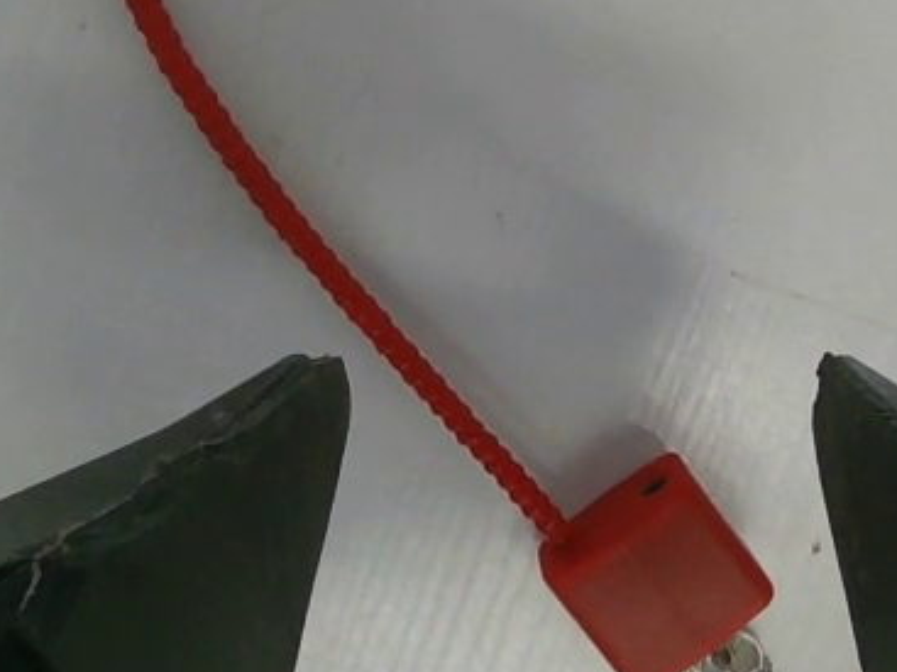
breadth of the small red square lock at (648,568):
3cm.
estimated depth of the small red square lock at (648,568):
17cm.
